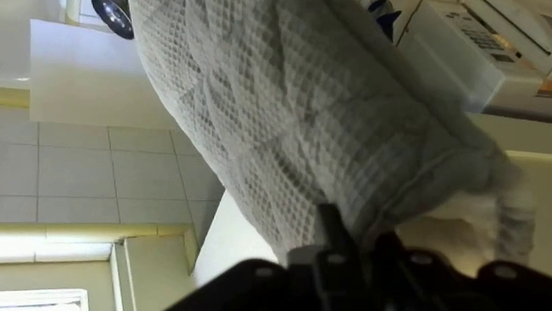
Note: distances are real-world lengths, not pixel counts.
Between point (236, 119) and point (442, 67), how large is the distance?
2.349 ft

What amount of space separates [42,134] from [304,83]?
0.71 meters

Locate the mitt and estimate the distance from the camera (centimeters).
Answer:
(279,96), 17.5 centimeters

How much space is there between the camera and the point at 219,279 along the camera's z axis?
11.6 centimetres

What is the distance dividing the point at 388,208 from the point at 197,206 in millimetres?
648

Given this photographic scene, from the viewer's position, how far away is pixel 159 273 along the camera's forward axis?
0.67 m

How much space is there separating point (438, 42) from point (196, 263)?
0.53m

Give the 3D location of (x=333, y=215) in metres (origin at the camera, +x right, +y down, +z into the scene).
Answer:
(0.018, 0.019, 0.155)

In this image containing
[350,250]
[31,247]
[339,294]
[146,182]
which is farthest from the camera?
[146,182]

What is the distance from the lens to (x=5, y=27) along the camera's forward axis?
81.1 centimetres

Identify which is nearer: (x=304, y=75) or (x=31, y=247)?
(x=304, y=75)

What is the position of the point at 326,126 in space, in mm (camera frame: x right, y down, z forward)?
(16, -9, 163)

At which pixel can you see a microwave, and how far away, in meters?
(499, 54), 0.789 meters

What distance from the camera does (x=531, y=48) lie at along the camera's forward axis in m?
0.79

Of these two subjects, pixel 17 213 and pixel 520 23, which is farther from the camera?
pixel 520 23

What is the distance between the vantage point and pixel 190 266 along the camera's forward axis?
693mm

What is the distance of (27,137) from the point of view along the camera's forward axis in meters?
0.76

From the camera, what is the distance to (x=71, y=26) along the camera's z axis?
74.4 centimetres

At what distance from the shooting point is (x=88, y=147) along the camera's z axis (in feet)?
2.59
